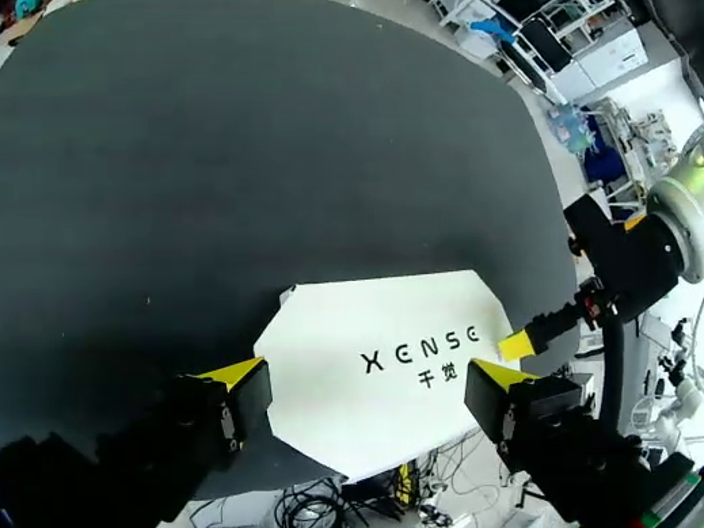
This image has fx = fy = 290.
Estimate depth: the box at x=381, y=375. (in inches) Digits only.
7.9
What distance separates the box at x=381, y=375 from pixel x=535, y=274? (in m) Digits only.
0.360
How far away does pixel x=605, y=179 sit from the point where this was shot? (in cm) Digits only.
274.6
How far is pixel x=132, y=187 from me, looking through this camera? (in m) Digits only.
0.194
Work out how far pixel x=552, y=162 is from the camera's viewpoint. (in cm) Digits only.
232.9
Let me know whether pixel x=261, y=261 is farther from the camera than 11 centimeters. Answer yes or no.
yes
